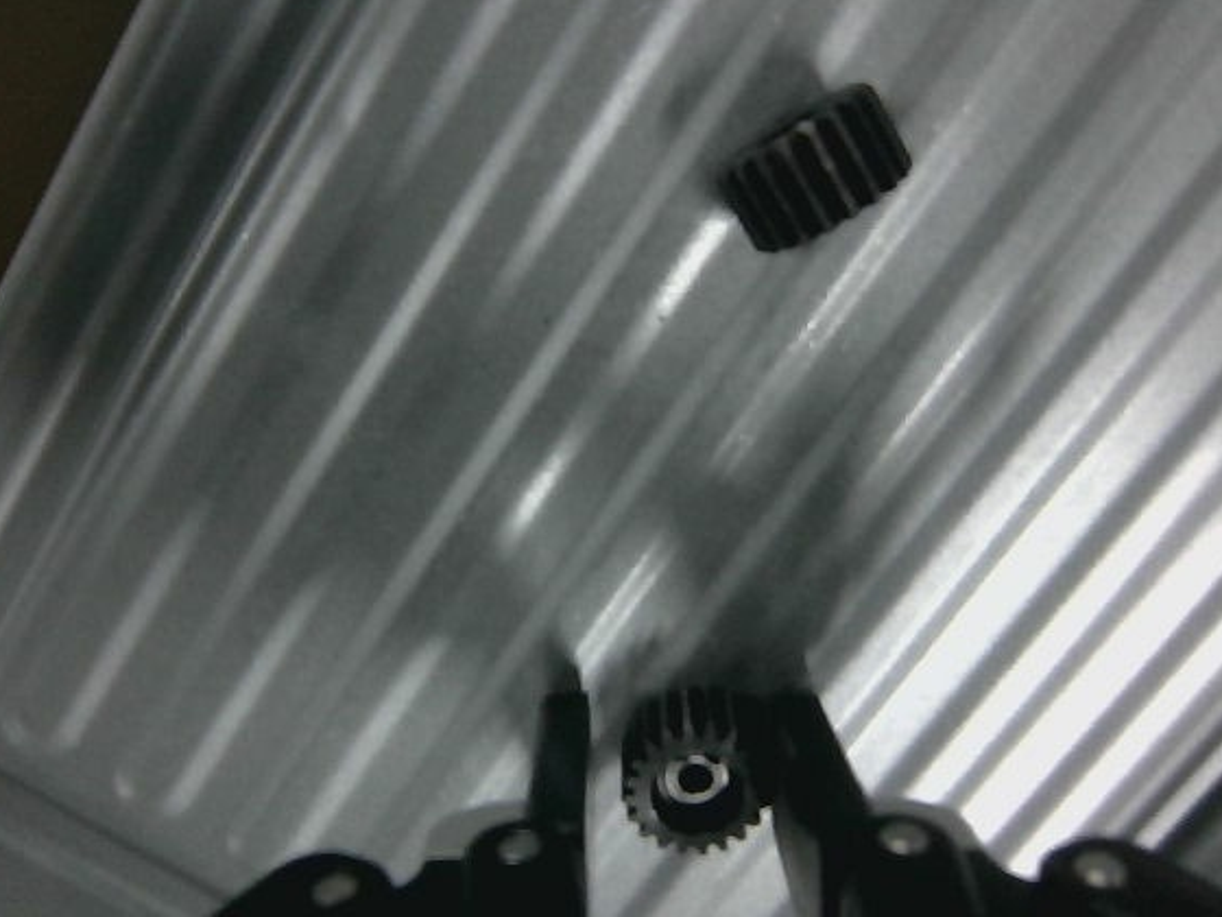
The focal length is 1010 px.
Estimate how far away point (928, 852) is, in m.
0.110
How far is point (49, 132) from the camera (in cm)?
13.8
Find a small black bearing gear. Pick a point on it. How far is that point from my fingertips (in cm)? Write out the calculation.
Where the fingertips would meet: at (679, 758), depth ≈ 16.0 cm
Small black bearing gear: at (695, 758), depth ≈ 14.7 cm
Ahead = object depth - fingertip depth = 14.7 - 16.0 = -1.3 cm
Right of the fingertips ≈ 0.1 cm
Down from the fingertips ≈ -0.5 cm
Total distance = √(ahead² + right² + down²) = √((-1.3)² + 0.1² + (-0.5)²) = 1.4 cm
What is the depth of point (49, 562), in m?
0.152
